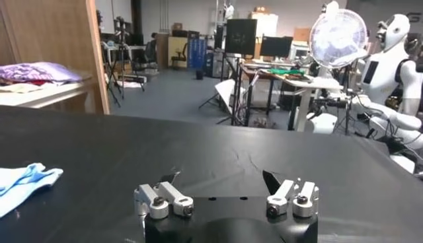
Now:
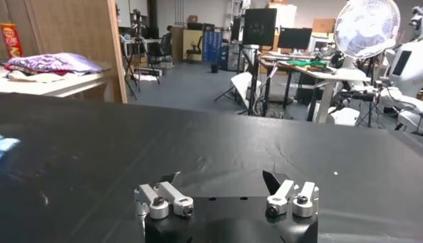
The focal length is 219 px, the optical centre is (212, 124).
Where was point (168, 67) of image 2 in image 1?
[152, 74]
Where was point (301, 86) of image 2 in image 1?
[283, 93]
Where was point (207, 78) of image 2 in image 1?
[192, 85]
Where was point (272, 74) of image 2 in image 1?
[254, 82]
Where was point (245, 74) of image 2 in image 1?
[228, 82]
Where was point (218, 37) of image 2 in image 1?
[203, 44]
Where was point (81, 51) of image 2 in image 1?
[60, 60]
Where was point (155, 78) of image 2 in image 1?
[139, 85]
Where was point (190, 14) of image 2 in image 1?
[174, 21]
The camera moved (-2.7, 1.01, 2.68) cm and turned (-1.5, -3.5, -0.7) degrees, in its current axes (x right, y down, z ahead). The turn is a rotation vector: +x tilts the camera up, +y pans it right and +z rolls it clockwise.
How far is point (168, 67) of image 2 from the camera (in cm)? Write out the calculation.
Same point in image 1: (152, 74)
Lens distortion: small
Without the rotation = (152, 74) rotated by (1.5, 3.5, 0.7) degrees = (166, 68)
Disparity in x = 166 − 168 = -2 px, too small to triangulate
Depth ≈ 589.5 cm
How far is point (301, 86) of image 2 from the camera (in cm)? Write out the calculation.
Same point in image 1: (283, 93)
Lens distortion: small
Without the rotation = (283, 93) rotated by (1.5, 3.5, 0.7) degrees = (299, 87)
Disparity in x = 299 − 301 = -2 px, too small to triangulate
Depth ≈ 369.4 cm
